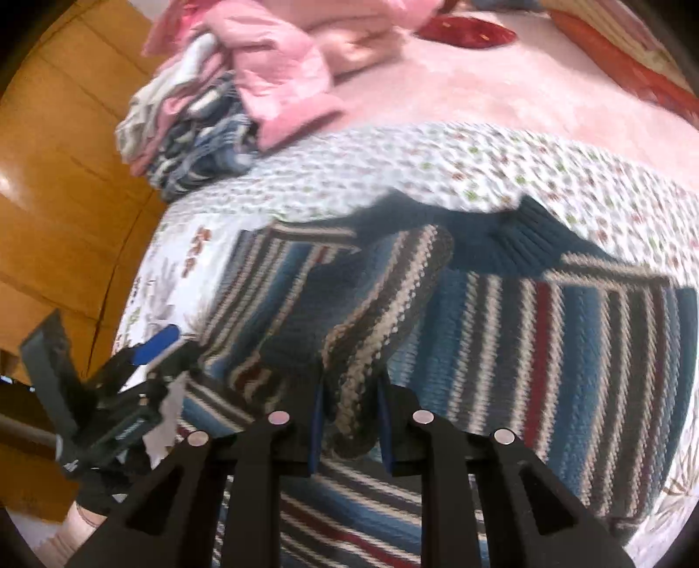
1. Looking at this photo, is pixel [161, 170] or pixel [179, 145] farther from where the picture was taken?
pixel [161, 170]
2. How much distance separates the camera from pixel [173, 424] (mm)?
273
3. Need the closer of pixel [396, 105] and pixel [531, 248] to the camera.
pixel [531, 248]
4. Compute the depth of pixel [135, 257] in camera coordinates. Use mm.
1182
